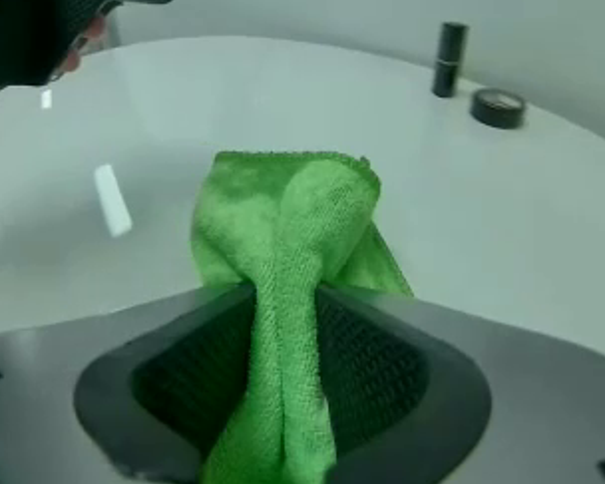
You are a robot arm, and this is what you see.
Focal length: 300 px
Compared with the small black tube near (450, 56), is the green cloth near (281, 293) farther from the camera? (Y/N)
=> N
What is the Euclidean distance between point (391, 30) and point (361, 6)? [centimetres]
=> Approximately 6.3 centimetres.
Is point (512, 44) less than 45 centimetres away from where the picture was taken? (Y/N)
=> Y
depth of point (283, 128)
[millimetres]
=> Around 238 millimetres.
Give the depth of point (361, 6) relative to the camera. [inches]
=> Approximately 13.3 inches.
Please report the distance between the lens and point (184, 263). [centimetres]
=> The depth is 15.7 centimetres.
